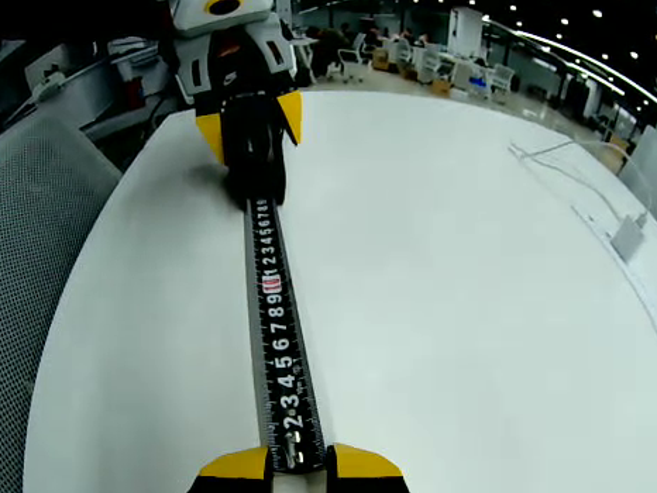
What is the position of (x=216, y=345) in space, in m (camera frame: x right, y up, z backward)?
(-0.060, -0.052, -0.145)

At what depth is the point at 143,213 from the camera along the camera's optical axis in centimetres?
23.3

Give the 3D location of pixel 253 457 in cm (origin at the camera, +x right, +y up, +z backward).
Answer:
(-2.4, -6.8, -7.7)

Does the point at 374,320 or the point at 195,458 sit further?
the point at 374,320

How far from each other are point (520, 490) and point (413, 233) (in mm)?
182

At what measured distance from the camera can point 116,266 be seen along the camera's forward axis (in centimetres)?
18.6

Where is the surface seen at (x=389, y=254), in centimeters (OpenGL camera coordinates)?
(4.1, -0.5, -19.8)

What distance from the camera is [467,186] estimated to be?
27.0 centimetres

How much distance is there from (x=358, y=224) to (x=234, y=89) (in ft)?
0.514

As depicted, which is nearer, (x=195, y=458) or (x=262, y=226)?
(x=195, y=458)

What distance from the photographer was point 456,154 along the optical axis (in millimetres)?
322

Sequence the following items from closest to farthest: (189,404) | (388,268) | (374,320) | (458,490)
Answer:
(458,490), (189,404), (374,320), (388,268)

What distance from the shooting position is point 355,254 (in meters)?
0.196

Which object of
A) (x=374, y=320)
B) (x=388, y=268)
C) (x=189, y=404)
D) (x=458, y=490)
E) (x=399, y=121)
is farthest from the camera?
(x=399, y=121)

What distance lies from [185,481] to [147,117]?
1171 mm

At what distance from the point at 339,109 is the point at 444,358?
0.406 meters

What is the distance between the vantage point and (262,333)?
0.477ft

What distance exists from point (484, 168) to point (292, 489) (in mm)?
348

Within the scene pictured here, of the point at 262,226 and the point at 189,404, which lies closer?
the point at 189,404

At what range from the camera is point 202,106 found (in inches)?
8.68

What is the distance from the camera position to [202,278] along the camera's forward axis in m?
0.179

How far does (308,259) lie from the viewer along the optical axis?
0.191 m

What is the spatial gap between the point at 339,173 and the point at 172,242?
0.510 feet
